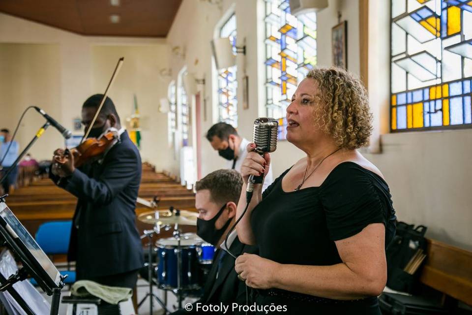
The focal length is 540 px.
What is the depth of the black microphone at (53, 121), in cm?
345.9
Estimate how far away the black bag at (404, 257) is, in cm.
298.4
